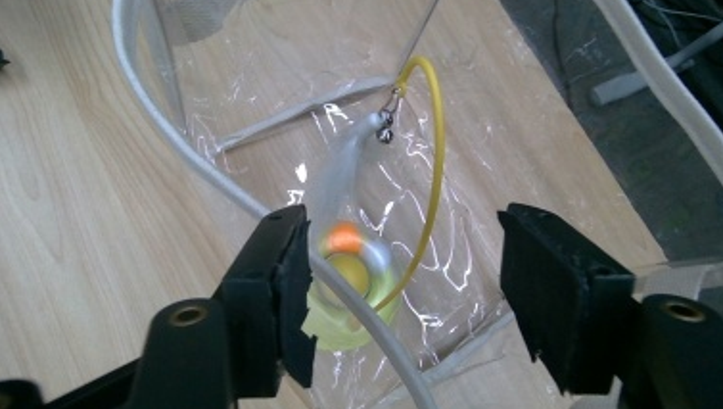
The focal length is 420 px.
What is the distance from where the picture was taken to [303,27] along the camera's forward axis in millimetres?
391

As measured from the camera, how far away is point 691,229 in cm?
133.6

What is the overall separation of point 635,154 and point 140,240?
5.034 feet

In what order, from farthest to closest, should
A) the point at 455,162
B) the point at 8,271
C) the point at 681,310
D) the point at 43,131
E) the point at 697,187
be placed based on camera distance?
1. the point at 697,187
2. the point at 455,162
3. the point at 43,131
4. the point at 8,271
5. the point at 681,310

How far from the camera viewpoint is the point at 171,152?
1.080 feet

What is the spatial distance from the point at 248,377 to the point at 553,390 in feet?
1.154

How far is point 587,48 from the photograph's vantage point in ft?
4.814

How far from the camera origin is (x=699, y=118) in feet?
0.566

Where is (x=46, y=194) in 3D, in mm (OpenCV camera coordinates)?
(-224, -7, 301)

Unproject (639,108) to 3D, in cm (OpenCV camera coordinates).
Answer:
(98.2, -33.9, 143.8)

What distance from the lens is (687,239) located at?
4.333 ft

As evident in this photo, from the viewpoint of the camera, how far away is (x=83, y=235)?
299mm

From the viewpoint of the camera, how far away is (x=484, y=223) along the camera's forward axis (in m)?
0.376

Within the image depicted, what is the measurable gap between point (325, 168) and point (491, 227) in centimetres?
16.0

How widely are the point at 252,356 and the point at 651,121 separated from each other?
174.0 cm

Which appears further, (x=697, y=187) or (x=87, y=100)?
(x=697, y=187)

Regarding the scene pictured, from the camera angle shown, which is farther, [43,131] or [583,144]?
[583,144]
